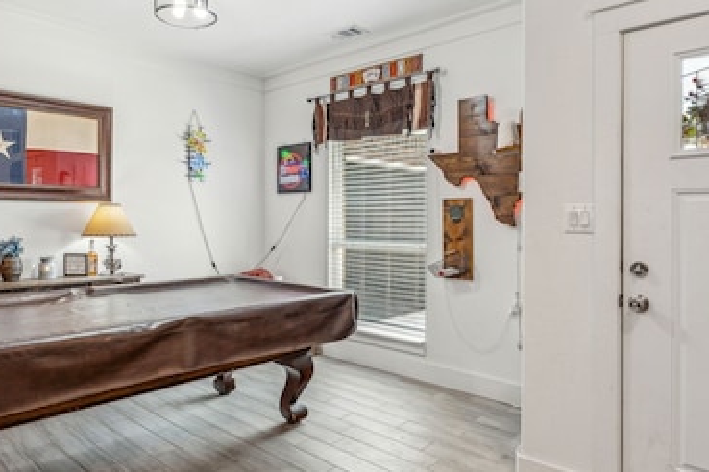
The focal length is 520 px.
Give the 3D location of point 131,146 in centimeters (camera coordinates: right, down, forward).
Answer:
(-186, -74, 416)

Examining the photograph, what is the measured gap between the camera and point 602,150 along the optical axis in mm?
2239

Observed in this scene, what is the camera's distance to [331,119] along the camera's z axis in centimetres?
452

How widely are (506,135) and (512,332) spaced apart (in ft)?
4.30

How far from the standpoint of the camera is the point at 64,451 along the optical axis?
8.46 ft

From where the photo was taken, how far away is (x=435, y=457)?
2671 millimetres

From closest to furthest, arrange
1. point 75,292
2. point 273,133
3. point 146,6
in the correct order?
point 75,292
point 146,6
point 273,133

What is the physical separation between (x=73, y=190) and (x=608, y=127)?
3531mm

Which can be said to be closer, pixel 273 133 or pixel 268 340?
pixel 268 340

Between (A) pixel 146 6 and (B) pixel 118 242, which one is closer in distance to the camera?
(A) pixel 146 6

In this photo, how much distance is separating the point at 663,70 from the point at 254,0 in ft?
7.99

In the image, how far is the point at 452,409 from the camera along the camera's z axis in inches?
132

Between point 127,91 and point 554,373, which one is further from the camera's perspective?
point 127,91

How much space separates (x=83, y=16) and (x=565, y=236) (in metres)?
3.49

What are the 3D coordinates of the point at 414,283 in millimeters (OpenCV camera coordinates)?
(456, 376, 4177)

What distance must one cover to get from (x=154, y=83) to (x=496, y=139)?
2842 mm

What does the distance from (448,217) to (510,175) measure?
0.55m

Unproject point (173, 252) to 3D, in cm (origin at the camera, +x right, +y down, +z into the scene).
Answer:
(-161, 14, 444)

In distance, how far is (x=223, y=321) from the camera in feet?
7.25

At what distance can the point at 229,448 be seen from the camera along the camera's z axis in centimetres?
268

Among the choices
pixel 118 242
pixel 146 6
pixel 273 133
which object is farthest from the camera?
pixel 273 133

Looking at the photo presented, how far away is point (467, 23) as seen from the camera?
3711 mm

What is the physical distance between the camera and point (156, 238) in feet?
14.2
